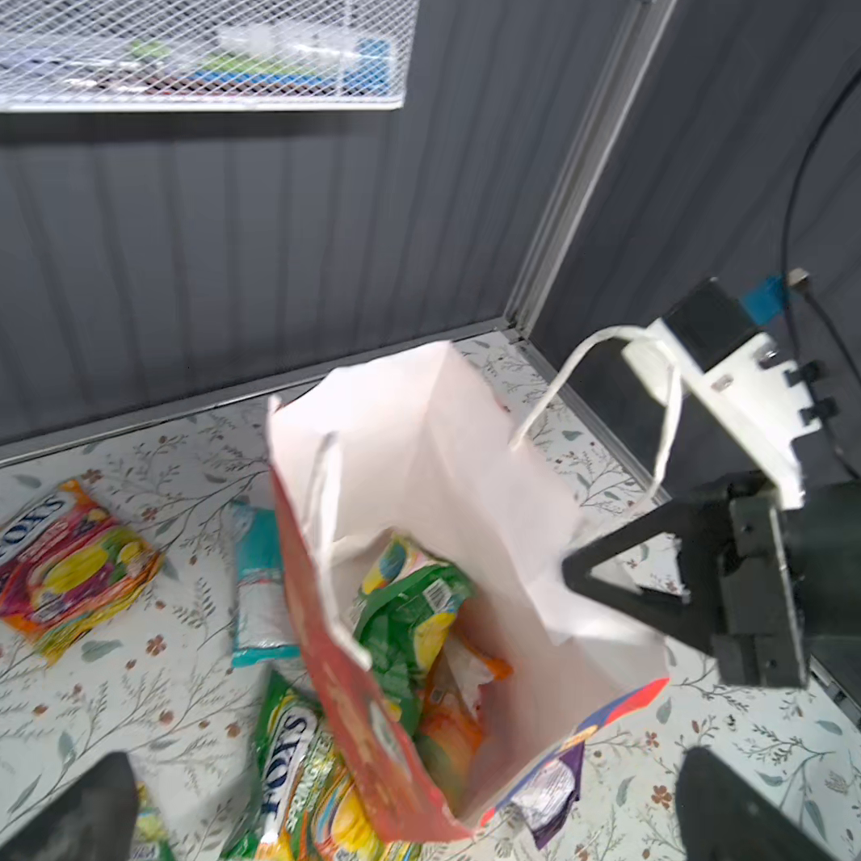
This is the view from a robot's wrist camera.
[INFO] the teal packet @ x=257, y=591 sideways correction (centimeters; count right as positive): -13.3
[INFO] the green packet @ x=409, y=623 sideways correction (centimeters; use signs: + is right): 0.5
[INFO] TCP to the teal packet @ x=257, y=591 along tool axis (centimeters): 33.3
